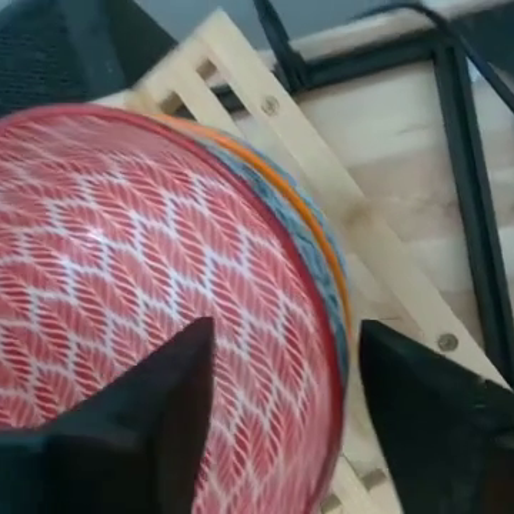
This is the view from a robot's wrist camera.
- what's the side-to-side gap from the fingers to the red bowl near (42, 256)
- 7.1 cm left
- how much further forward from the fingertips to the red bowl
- 3.2 cm
